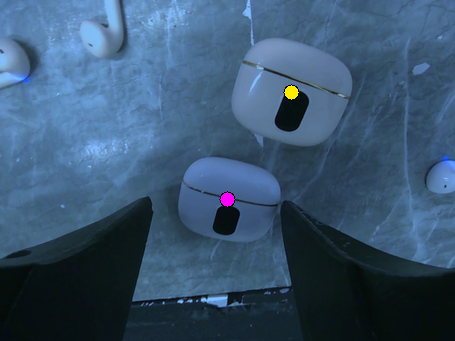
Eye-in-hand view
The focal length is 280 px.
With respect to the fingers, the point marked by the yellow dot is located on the right.
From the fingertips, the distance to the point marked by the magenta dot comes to 0.011 m.
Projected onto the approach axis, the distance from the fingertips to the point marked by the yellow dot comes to 0.024 m.
